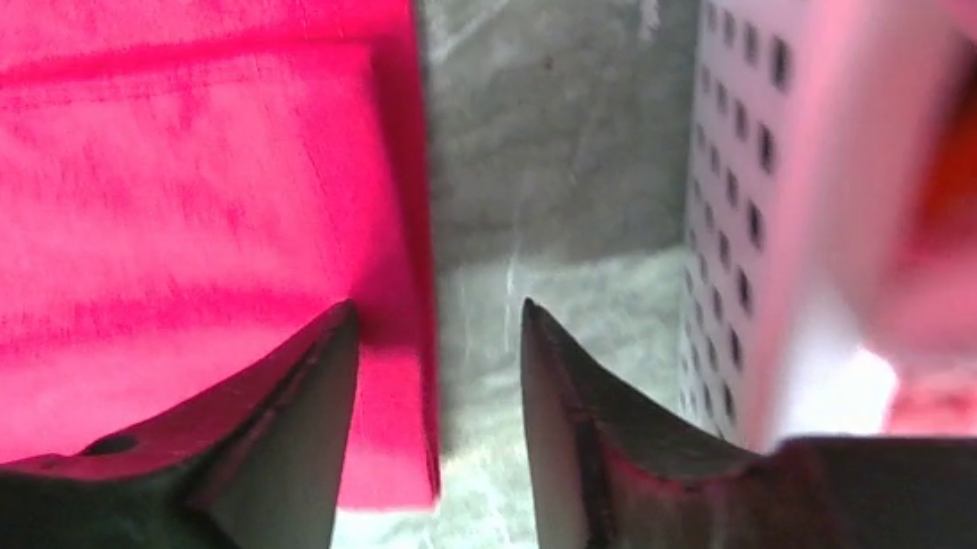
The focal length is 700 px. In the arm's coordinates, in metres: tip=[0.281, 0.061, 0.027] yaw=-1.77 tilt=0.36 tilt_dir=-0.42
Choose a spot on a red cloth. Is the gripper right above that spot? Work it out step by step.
Red cloth: at (150, 43)
Spot straight below the gripper: (434, 290)
Gap right in the image ≈ -0.051 m
Gap up in the image ≈ 0.057 m
Image right, in the arm's axes = (cos(yaw), sin(yaw)) = (cos(-1.77), sin(-1.77)) = (-0.198, -0.980)
Image up, in the arm's axes = (-sin(yaw), cos(yaw)) = (0.980, -0.198)
Move = gap right × image right + gap up × image up = -0.051 × (-0.198, -0.980) + 0.057 × (0.980, -0.198) = (0.066, 0.039) m
New position = tip + move = (0.281, 0.061) + (0.066, 0.039) = (0.347, 0.100) m
Length of the move = √(0.066² + 0.039²) = 0.077 m
Lined up (within 0.02 m)? 0.077 ≥ 0.02, so no
